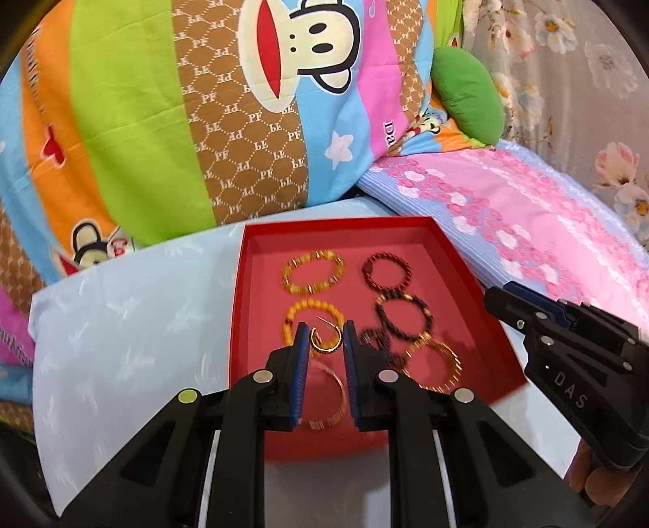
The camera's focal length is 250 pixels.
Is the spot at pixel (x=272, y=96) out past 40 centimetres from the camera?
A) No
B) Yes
A) No
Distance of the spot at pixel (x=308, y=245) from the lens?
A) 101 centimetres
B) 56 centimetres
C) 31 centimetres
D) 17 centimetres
C) 31 centimetres
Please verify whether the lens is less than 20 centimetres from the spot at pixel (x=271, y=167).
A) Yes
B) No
B) No
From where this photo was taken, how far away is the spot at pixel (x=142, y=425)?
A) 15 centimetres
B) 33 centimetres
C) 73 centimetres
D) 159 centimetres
A) 15 centimetres
